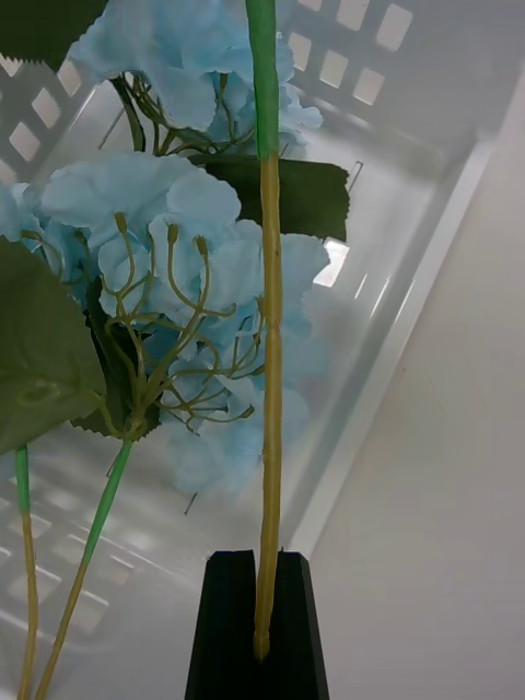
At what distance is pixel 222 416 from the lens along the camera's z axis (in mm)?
223

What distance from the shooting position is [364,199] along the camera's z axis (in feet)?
0.934

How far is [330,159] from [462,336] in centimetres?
14.9

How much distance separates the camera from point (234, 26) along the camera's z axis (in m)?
0.175

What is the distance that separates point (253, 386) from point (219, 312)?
0.047 metres

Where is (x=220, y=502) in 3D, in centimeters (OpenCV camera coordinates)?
(-2.3, 9.0, 25.2)

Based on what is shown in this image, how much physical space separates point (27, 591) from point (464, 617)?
0.260 meters

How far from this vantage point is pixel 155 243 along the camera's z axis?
180 mm

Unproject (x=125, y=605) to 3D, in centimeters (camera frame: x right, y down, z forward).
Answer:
(-7.8, 14.8, 24.7)

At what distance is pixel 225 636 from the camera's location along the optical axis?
0.084m

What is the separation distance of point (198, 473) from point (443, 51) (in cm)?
27.1

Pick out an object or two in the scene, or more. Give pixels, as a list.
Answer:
- thin yellow-green stem (268, 361)

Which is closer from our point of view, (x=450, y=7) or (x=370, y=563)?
(x=450, y=7)

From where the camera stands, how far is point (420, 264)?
9.95 inches

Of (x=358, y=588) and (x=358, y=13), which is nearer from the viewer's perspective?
(x=358, y=13)

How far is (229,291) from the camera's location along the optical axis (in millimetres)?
188

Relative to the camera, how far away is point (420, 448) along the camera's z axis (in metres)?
0.274
